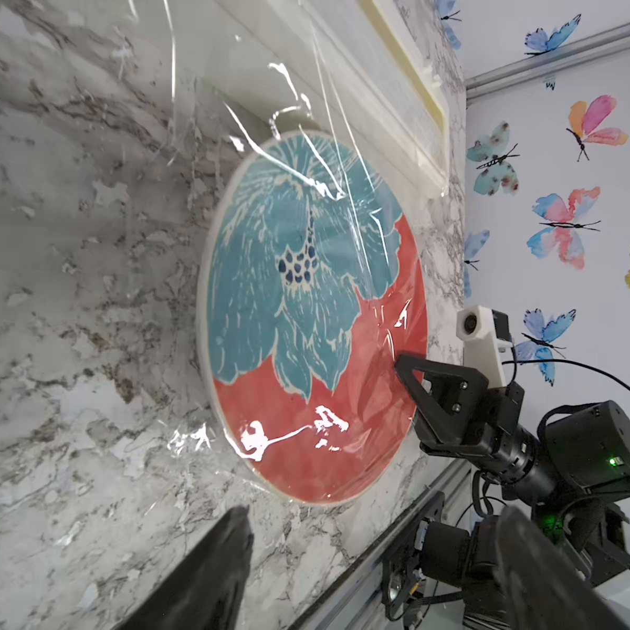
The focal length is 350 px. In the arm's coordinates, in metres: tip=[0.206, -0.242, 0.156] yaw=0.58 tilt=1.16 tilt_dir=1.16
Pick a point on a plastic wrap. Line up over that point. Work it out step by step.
Plastic wrap: at (262, 437)
Spot straight below the gripper: (94, 449)
Gap right in the image ≈ 0.047 m
Gap up in the image ≈ 0.001 m
Image right, in the arm's axes = (cos(yaw), sin(yaw)) = (cos(0.58), sin(0.58)) = (0.836, 0.548)
Image up, in the arm's axes = (-sin(yaw), cos(yaw)) = (-0.548, 0.836)
Move = gap right × image right + gap up × image up = 0.047 × (0.836, 0.548) + 0.001 × (-0.548, 0.836) = (0.039, 0.027) m
Target = tip + move = (0.206, -0.242) + (0.039, 0.027) = (0.245, -0.215) m
Length of the move = √(0.039² + 0.027²) = 0.047 m
Lined up to begin with (within 0.02 m)? 0.047 ≥ 0.02, so no
